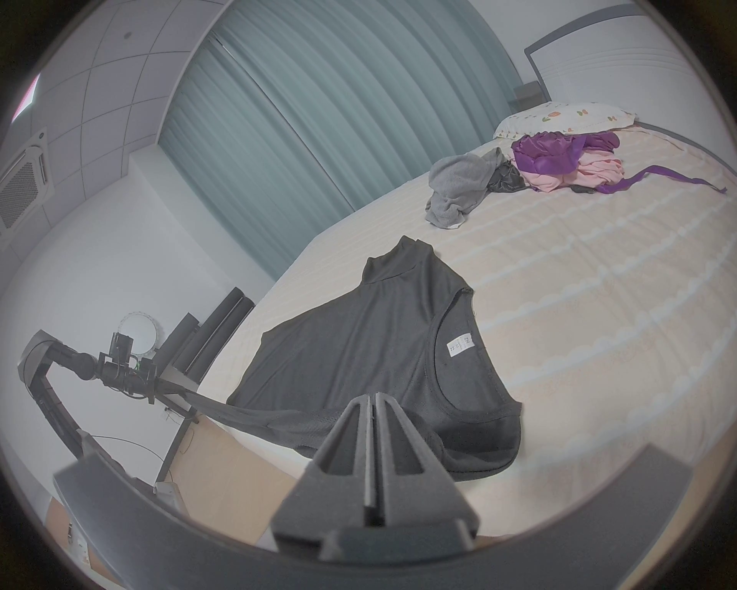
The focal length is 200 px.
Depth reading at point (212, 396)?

0.54 m

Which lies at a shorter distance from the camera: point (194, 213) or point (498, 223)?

point (498, 223)

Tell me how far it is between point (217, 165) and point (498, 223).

2.62 m

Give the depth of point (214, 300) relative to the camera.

1.99 m

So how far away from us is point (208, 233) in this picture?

1.97 m

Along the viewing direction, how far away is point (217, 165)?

1.61 m

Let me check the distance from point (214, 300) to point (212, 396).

1.94 m

